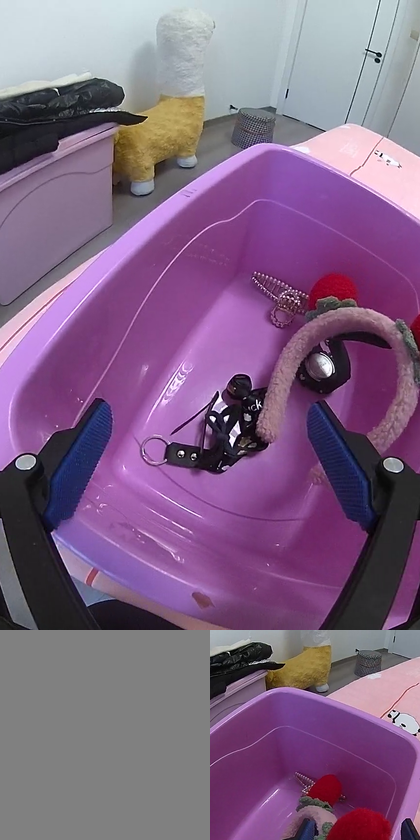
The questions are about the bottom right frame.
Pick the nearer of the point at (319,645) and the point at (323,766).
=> the point at (323,766)
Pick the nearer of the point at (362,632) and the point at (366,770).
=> the point at (366,770)
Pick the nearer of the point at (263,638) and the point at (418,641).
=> the point at (263,638)
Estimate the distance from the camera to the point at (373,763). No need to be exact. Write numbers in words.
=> twenty-five centimetres
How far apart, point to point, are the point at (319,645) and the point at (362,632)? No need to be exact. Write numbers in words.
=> one hundred seventeen centimetres
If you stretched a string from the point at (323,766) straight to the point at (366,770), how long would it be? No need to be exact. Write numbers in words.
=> eight centimetres
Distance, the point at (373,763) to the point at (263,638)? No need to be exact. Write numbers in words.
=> one hundred fifty-three centimetres
